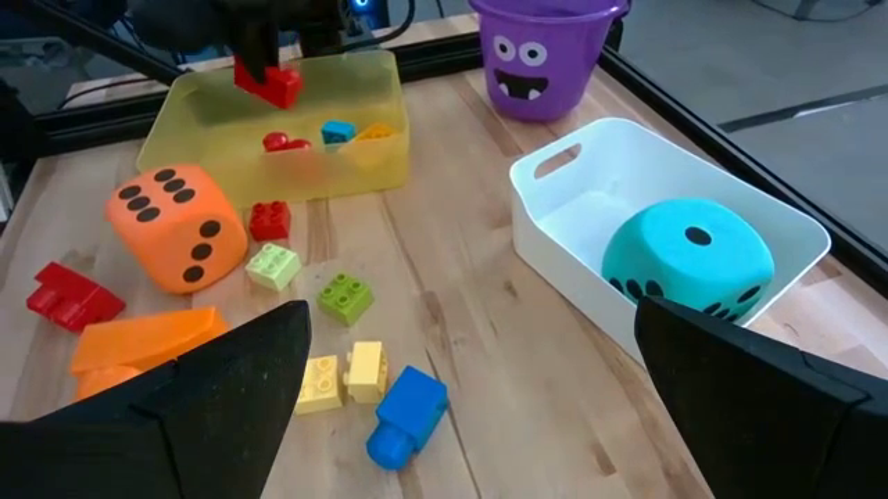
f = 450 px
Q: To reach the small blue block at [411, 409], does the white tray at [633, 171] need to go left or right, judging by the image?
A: left
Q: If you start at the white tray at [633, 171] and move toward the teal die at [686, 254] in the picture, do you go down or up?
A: down
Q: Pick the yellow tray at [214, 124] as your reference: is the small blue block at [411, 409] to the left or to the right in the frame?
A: right
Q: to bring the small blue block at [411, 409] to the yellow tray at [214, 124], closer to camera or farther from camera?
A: farther
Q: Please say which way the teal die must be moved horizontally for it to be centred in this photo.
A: left
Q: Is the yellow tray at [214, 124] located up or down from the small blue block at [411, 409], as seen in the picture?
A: up
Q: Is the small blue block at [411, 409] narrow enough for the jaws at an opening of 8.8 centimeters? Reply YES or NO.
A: YES.
